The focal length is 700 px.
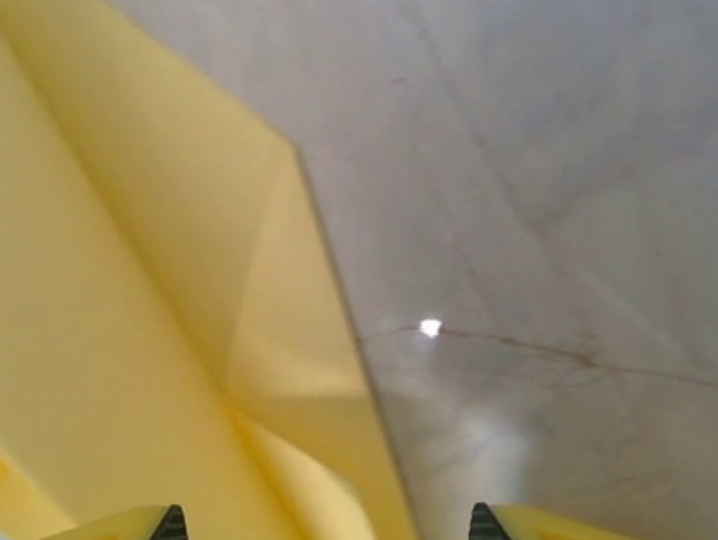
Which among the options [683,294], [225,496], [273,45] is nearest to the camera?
[683,294]

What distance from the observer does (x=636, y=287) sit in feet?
0.254

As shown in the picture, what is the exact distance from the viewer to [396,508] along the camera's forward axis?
112mm

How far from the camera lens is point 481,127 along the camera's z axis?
0.083 metres

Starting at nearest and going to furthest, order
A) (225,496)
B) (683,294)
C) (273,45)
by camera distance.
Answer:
(683,294)
(273,45)
(225,496)

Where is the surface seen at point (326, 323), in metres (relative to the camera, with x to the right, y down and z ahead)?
(-0.005, 0.008, 0.109)

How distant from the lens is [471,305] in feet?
0.300

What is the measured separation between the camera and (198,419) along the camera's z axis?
0.126 metres

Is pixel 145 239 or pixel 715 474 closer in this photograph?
pixel 715 474

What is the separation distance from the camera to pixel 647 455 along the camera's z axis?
83 mm

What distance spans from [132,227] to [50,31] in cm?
4.0

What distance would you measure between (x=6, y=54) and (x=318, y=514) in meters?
0.107

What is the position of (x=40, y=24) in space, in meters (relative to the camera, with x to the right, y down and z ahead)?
(-0.062, -0.048, 0.132)

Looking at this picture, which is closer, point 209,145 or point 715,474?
point 715,474

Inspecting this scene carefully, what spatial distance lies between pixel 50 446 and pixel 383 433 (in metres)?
0.053

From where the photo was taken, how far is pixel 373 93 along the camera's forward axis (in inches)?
3.56

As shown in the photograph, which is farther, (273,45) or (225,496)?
(225,496)

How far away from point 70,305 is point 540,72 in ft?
0.280

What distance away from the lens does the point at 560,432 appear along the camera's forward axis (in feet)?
0.292

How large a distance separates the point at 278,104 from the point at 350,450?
0.184ft

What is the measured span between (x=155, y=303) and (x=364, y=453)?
50mm

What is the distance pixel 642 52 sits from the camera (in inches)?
2.75

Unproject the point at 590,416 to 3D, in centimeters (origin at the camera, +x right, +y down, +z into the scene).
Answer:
(2.8, 1.8, 8.6)
